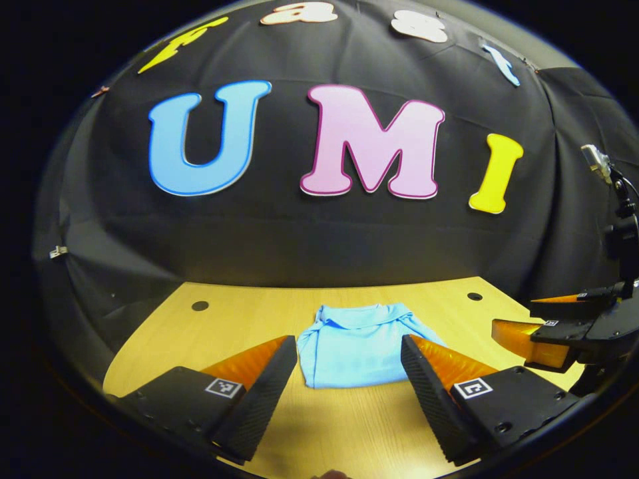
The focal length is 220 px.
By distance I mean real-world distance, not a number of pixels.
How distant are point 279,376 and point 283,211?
42.2 cm

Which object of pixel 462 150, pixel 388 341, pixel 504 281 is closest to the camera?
pixel 388 341

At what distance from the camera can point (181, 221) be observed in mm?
472

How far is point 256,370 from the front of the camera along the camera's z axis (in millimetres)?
95

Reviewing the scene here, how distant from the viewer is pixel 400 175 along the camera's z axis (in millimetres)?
466

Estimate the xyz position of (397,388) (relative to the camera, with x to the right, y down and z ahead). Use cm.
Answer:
(11.7, 28.5, 25.8)

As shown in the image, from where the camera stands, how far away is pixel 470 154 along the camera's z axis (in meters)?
0.442

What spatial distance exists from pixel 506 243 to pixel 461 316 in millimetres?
407

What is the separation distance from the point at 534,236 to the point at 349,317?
0.765 m

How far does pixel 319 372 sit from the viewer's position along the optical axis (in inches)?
11.85

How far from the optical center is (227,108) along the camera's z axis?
0.366m

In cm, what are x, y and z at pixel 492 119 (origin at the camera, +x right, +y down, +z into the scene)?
(49.8, -43.2, 38.6)

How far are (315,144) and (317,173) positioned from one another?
75mm

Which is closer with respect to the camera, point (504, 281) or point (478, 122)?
point (478, 122)

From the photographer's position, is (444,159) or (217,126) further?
(444,159)

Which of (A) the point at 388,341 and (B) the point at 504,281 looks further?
(B) the point at 504,281

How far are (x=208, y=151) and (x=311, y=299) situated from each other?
1.617 feet

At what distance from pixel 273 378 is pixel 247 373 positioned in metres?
0.014

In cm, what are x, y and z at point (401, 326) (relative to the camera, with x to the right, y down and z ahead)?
(18.0, 22.7, 42.6)

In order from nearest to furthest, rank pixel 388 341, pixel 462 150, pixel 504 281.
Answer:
pixel 388 341 → pixel 462 150 → pixel 504 281

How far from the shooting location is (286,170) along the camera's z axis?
1.463 feet

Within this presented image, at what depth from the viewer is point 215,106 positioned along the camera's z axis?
360mm

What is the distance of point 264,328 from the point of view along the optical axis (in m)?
0.432
